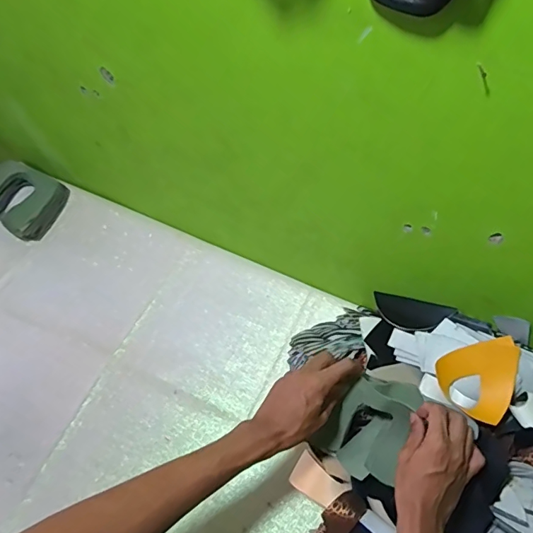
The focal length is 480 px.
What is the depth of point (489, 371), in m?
0.62
